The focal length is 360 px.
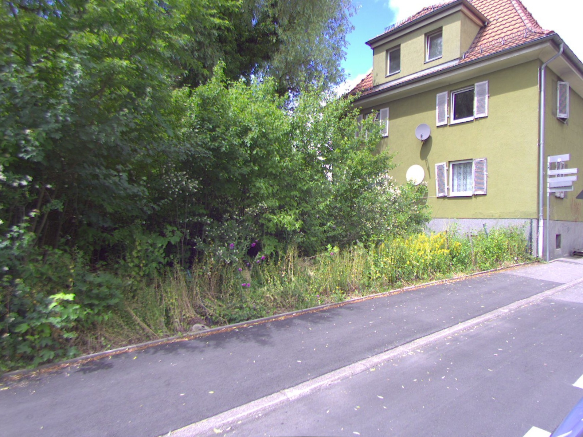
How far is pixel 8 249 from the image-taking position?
3.43 m

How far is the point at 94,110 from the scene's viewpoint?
447 cm

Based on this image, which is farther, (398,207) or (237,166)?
(398,207)

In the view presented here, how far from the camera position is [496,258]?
10.4 meters

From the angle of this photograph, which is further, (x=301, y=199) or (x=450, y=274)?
(x=450, y=274)

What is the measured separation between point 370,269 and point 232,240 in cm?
312

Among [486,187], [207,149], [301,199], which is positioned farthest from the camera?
[486,187]

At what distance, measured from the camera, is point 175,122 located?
620 centimetres

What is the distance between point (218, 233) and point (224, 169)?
108cm

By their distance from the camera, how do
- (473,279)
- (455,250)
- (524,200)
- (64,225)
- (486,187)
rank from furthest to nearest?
(486,187) > (524,200) > (455,250) > (473,279) > (64,225)

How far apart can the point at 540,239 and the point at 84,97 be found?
1301 cm

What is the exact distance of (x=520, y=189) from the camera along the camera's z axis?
12.0m

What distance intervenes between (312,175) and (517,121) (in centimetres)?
909

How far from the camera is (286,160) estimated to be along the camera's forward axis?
22.6 ft

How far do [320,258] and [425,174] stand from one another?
9.70 meters

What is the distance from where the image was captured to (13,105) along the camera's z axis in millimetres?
3693

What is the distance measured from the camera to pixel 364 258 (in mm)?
6993

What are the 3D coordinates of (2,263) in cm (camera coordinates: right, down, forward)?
(-267, 40, 346)

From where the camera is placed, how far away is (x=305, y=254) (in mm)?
7531

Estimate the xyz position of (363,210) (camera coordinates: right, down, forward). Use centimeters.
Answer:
(164, -18, 813)

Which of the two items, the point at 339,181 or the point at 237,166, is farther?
the point at 339,181

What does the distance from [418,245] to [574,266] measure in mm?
6074

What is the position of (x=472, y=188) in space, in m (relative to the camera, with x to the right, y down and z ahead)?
(6.94, -1.10, 13.54)
